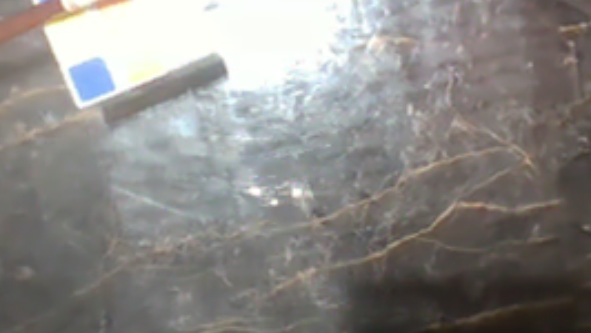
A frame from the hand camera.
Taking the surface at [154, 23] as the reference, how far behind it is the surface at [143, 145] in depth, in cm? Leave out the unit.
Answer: 5.8
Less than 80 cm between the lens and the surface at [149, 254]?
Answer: Yep
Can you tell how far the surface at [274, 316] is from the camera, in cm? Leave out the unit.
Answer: 42.9
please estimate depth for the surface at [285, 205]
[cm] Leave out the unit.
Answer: 42.6
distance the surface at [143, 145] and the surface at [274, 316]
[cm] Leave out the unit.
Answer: 9.2
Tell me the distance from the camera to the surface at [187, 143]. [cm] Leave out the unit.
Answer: 42.5
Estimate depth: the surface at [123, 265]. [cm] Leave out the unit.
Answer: 42.8
